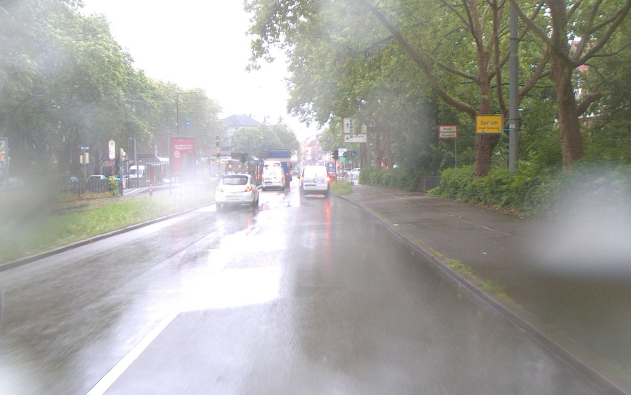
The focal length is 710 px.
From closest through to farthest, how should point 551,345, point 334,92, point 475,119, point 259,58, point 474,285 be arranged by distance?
point 551,345, point 474,285, point 475,119, point 259,58, point 334,92

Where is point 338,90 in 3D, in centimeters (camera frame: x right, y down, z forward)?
(148, -652, 4536)

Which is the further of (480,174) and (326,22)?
(326,22)

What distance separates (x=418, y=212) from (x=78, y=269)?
50.0 ft

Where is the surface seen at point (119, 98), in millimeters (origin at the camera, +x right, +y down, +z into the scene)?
(-21388, -10288, 78370)

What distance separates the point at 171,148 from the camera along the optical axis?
35.5m

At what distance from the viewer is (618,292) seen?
8174 mm

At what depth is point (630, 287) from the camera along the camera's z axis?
8.51 meters

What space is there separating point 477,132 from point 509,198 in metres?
2.46

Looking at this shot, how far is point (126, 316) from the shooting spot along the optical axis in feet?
25.9

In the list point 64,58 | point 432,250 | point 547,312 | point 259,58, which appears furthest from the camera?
point 64,58

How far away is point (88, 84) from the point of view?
210 ft

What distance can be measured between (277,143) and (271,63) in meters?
46.8

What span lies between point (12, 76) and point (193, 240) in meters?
24.9

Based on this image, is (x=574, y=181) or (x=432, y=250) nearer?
(x=432, y=250)

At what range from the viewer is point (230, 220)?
101 feet

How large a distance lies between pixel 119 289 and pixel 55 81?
185 feet

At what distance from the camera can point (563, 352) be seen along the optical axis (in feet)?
20.5

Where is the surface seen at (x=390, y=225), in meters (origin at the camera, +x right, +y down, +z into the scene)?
(2.16, 0.76, 20.32)

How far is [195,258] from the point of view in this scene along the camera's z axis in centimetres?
3629

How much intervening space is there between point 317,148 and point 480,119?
107 feet

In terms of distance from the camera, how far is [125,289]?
31.0ft

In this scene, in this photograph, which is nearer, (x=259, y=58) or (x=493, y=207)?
(x=493, y=207)
